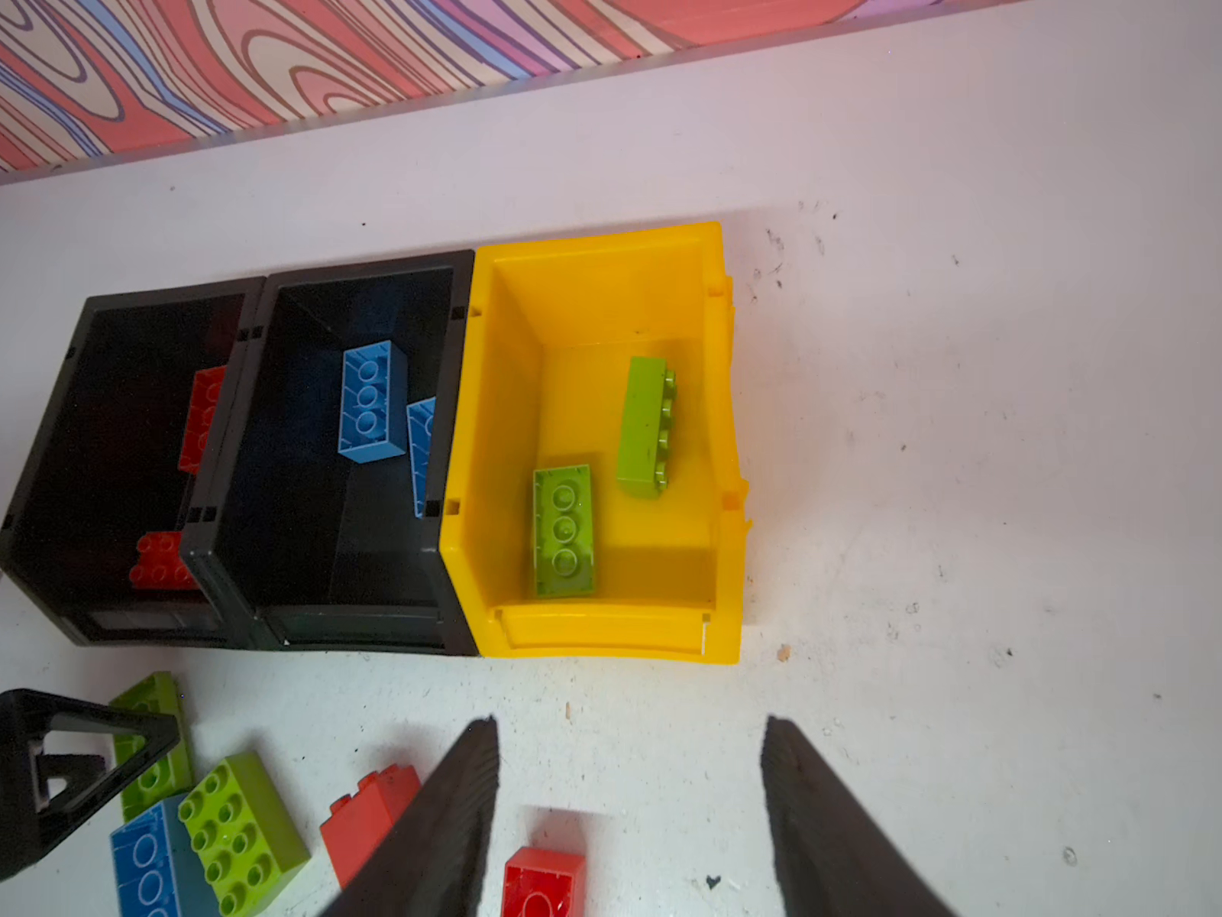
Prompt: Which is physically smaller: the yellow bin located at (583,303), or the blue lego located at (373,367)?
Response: The blue lego.

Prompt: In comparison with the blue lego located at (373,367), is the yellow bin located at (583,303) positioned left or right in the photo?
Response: Right.

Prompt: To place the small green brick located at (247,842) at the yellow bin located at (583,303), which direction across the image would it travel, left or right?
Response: Right.

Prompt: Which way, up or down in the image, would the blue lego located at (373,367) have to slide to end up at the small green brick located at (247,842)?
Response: Down.

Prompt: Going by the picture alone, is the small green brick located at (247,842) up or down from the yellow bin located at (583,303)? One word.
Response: Down.

